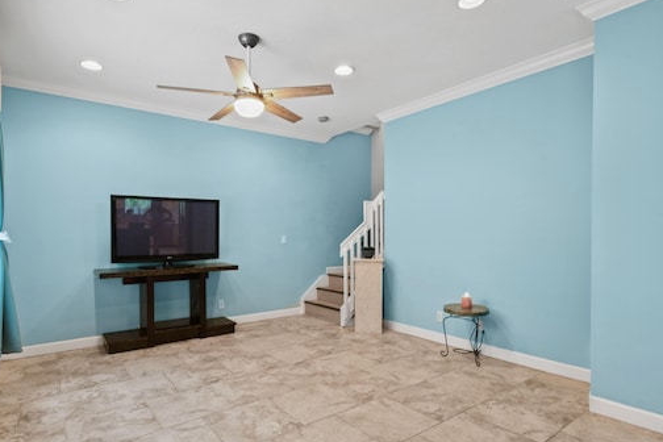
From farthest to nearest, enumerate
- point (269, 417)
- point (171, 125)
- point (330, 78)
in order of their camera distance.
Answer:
point (171, 125), point (330, 78), point (269, 417)

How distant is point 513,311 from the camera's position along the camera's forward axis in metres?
3.88

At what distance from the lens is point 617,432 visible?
8.35 ft

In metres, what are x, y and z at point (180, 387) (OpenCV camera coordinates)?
(-1.27, 1.40, 3.05)

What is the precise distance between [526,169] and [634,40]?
4.24ft

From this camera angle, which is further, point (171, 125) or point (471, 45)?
point (171, 125)

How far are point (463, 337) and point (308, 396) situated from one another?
212 cm

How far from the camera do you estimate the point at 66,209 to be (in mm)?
4025

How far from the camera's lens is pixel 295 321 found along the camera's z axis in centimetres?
546

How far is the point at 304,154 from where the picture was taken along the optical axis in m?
6.14

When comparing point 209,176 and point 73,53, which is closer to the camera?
point 73,53

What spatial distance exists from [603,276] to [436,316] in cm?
199

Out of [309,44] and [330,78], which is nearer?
[309,44]

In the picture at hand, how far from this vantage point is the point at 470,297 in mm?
4084

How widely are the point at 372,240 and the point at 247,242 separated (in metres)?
1.86

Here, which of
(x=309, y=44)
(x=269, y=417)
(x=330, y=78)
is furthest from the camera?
(x=330, y=78)

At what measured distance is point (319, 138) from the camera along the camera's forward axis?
6.29 m

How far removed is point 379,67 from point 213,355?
3362mm

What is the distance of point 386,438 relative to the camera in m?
2.36

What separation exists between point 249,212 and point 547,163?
3676 millimetres

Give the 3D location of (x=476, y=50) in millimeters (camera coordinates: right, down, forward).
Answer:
(1270, -1497, 3555)

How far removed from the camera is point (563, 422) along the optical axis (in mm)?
2648

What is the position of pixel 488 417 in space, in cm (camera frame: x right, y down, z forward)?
(110, 140, 270)
